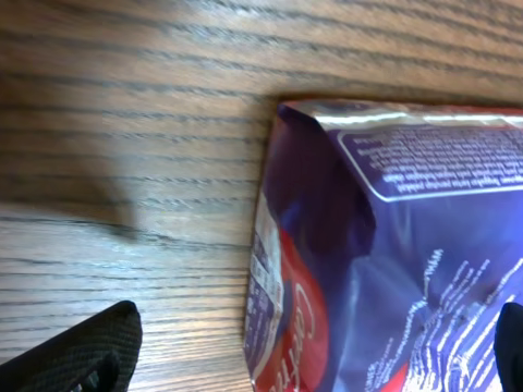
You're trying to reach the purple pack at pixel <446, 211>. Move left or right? right
